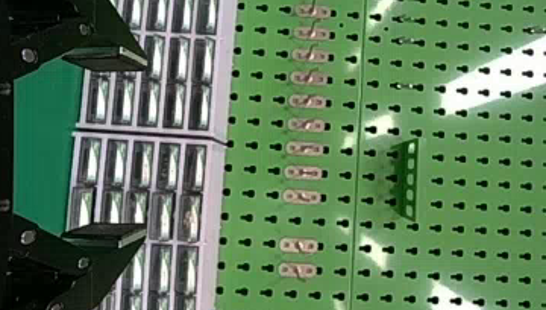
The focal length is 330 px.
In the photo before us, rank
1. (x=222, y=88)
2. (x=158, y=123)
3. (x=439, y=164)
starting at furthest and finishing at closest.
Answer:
(x=439, y=164) → (x=222, y=88) → (x=158, y=123)

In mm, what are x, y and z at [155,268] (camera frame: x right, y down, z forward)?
(-186, 179, 531)

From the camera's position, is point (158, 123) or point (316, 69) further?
point (316, 69)

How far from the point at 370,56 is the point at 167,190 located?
19.45 inches

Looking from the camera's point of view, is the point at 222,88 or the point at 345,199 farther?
the point at 345,199

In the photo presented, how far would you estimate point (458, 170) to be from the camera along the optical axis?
0.684 meters

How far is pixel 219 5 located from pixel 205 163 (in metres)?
0.264

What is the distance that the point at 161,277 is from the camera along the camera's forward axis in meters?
0.524

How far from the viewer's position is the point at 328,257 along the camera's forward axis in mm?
678

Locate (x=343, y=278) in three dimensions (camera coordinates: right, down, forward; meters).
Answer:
(0.146, 0.256, 0.676)

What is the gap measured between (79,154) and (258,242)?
36.4 cm

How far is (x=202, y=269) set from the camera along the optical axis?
1.774ft

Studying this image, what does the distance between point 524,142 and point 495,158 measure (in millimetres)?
89

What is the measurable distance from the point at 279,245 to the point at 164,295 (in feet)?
0.800

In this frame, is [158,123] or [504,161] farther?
[504,161]

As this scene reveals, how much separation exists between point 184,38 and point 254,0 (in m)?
0.238

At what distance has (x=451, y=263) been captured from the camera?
0.676 metres

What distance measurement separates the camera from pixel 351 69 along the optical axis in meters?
0.696

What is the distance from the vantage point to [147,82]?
54.7 cm

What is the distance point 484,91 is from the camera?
0.700 m

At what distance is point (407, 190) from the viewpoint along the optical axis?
2.125 feet

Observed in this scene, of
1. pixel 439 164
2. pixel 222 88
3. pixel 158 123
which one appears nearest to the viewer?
pixel 158 123

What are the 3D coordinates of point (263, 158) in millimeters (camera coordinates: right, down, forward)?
(-20, 8, 689)
